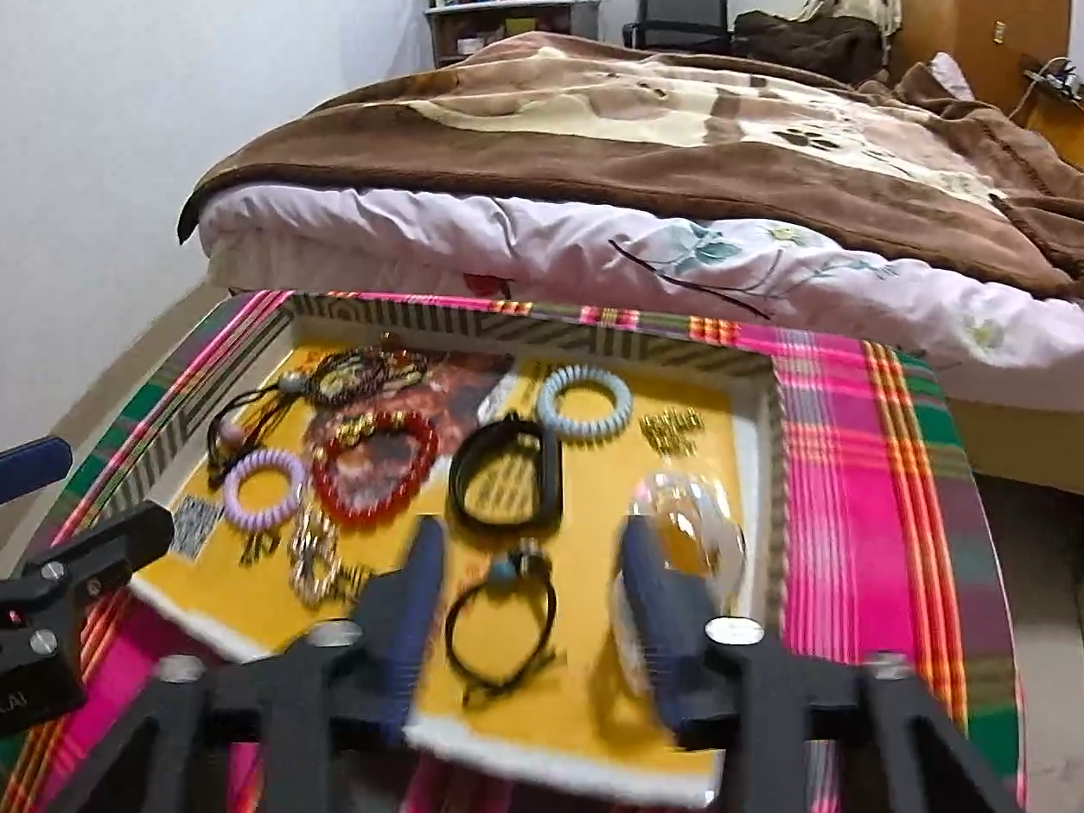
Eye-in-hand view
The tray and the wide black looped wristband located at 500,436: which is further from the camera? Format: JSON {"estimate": "wide black looped wristband"}
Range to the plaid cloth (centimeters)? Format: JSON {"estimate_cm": 21.6}
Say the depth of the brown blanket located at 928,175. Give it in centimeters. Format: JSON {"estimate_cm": 78.2}
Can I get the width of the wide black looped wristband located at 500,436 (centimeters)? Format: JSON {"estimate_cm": 5.3}
